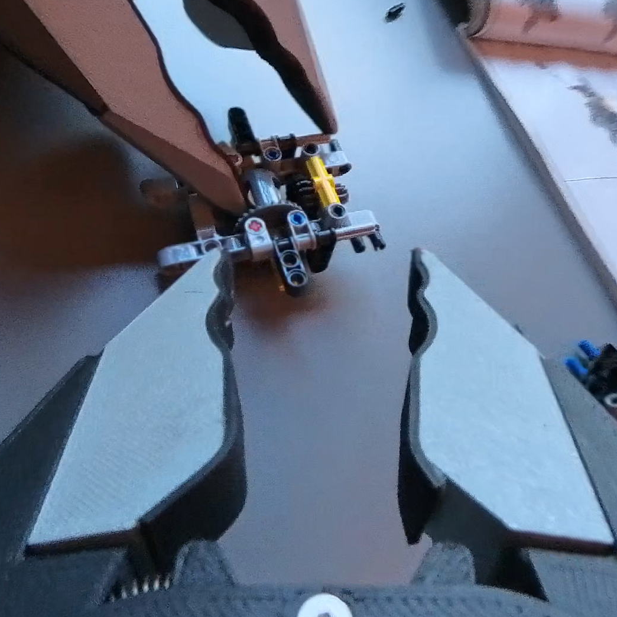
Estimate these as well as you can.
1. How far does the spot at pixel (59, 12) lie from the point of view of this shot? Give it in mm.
133
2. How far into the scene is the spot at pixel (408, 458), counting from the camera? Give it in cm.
7.5
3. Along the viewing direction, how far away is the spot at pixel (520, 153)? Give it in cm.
28.8
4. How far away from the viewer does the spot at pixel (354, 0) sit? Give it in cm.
30.4
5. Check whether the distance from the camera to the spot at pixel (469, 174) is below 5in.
No
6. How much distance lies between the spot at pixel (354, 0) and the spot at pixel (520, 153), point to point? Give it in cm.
14.6
